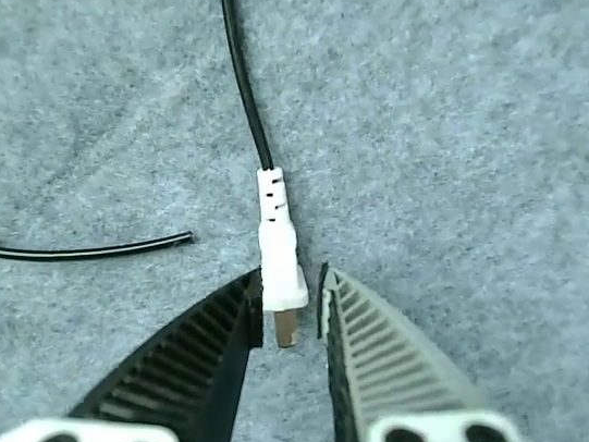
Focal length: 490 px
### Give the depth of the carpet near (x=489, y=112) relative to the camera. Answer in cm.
13.6 cm

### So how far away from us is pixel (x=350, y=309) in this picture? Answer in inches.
4.4 in

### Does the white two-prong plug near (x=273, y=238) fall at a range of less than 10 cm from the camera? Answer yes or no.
no

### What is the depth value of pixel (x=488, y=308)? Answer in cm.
16.0 cm

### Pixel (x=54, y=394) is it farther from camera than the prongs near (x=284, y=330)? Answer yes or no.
yes

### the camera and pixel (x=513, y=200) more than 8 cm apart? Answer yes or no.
yes

